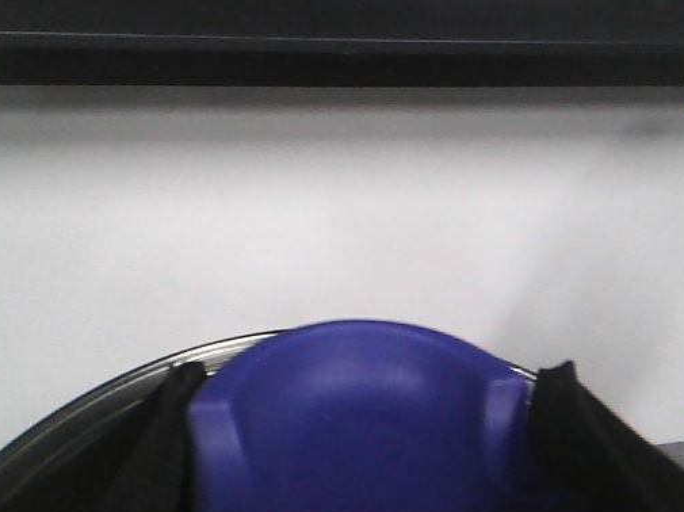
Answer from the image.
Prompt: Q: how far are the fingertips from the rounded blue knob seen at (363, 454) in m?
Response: 0.009 m

